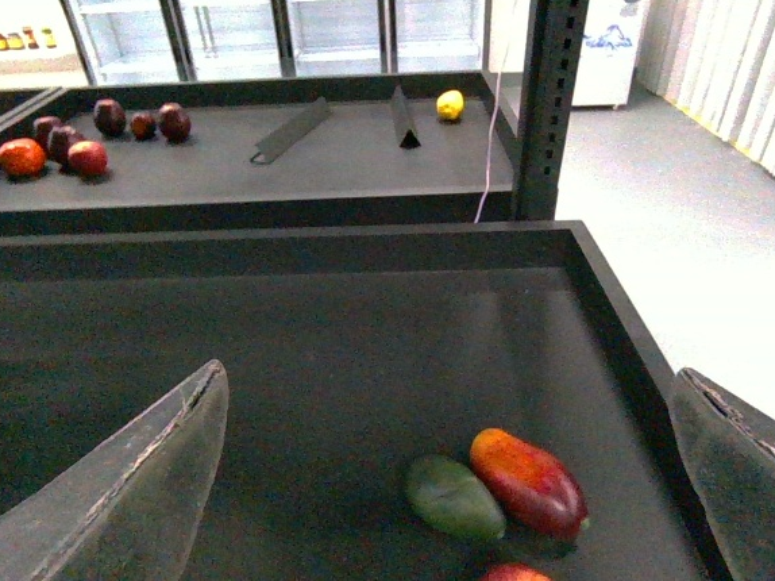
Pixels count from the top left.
Question: If the photo were rotated 180 degrees, which side would the mango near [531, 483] end up on, right or left? Return JSON.
Answer: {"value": "left"}

Question: A shout from the camera bounces off each object. Which of the mango or the apple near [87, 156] sends its echo back quicker? Return JSON.
Answer: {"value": "the mango"}

Question: A hand sweeping in sideways from the right side of the frame would come level with which one first, the mango or the apple? Return JSON.
Answer: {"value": "the mango"}

Question: Is the claim 'the apple is nearer the camera than the mango' false? Return JSON.
Answer: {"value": "yes"}

Question: If this photo were rotated 180 degrees, which side would the apple be on, left or right? Return JSON.
Answer: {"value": "right"}

Question: In a coordinate system for this image where y increases upward, would the mango get a higher y value than the apple? Return JSON.
Answer: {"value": "no"}

